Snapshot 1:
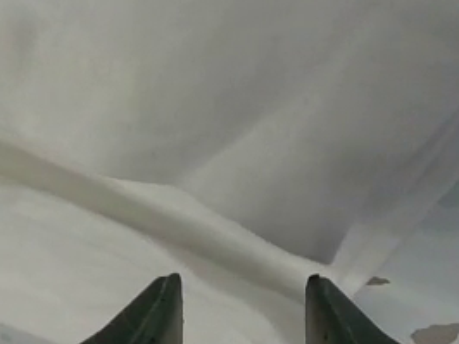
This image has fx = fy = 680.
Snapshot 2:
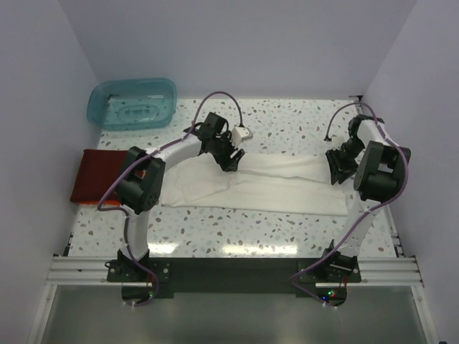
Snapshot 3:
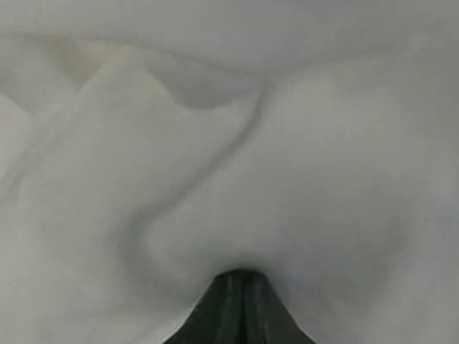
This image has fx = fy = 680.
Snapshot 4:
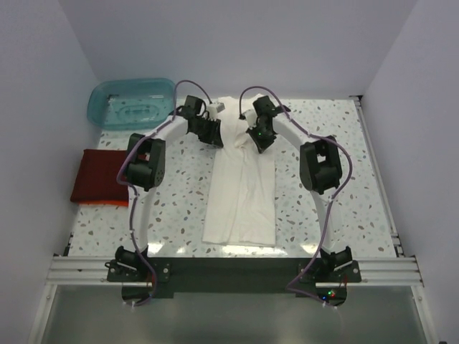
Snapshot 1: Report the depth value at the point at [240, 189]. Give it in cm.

roughly 16 cm

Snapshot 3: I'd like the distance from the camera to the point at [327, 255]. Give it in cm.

roughly 14 cm

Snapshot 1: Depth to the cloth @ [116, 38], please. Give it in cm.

roughly 14 cm

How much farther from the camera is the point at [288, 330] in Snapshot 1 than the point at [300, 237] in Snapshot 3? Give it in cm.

7 cm

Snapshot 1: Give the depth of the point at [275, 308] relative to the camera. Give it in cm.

roughly 20 cm

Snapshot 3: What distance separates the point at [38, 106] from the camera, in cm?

roughly 13 cm

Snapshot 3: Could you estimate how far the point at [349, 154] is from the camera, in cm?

roughly 13 cm

